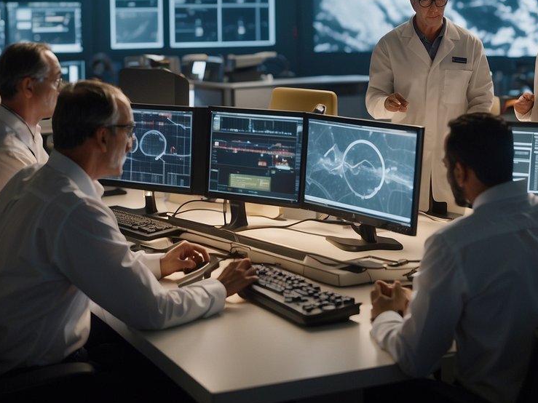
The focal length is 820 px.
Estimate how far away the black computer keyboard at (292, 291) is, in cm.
210.1
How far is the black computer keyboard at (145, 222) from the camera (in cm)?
285.5
